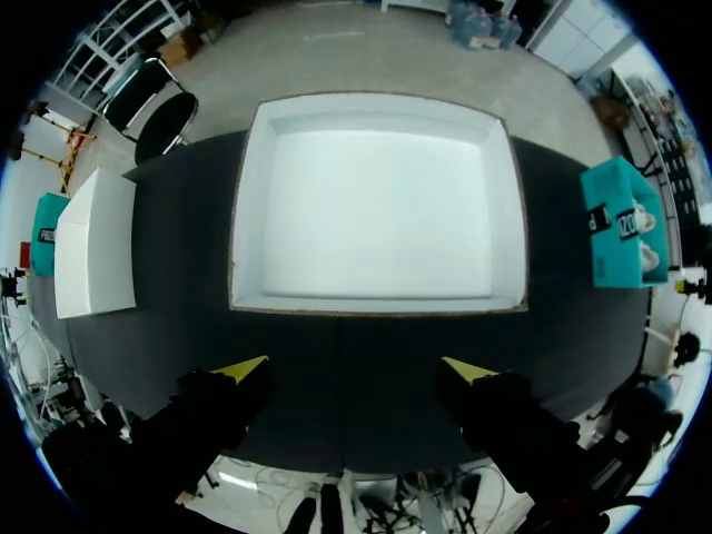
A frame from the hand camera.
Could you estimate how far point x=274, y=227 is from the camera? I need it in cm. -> Estimated at 34.7 centimeters.
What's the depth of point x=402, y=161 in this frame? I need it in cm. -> Looks like 34.7 centimeters.
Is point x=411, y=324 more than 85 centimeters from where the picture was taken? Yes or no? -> no
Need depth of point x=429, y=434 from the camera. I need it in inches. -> 13.6 inches.
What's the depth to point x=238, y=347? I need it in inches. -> The camera is 13.7 inches from point x=238, y=347.
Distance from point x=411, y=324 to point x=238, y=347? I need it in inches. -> It comes to 11.3 inches.
